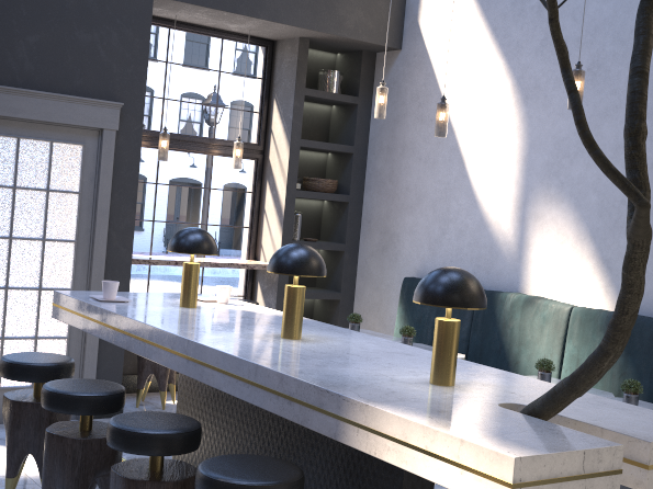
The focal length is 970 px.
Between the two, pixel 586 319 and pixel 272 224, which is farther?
pixel 272 224

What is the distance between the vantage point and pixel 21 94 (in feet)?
20.9

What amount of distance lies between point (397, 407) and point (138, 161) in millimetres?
4382

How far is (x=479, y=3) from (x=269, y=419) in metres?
4.34

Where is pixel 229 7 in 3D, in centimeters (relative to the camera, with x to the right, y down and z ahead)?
(-71, -176, 723)

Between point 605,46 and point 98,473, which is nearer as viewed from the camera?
point 98,473

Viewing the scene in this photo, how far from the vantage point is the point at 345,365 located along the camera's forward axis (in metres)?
3.66

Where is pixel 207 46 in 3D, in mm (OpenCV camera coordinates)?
(-969, -1623, 7990)

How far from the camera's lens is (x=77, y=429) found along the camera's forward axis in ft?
14.5

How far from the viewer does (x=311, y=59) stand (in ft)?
28.0

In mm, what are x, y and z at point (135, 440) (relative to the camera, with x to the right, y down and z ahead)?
(-720, 739, 3703)

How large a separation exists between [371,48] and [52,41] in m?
2.83

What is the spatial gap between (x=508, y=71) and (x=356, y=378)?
427 cm

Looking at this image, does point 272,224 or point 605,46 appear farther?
point 272,224

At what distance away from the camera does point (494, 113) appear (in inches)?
284

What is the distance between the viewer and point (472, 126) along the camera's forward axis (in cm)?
740

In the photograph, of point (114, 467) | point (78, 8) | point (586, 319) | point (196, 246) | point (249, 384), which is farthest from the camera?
point (78, 8)

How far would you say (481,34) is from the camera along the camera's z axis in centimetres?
737

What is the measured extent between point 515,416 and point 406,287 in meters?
4.71

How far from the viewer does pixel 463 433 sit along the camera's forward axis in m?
2.69

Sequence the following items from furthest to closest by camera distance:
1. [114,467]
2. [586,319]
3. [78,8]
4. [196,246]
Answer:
[78,8], [586,319], [196,246], [114,467]

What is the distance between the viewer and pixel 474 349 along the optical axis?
6.98 m

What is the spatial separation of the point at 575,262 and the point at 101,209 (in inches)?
128
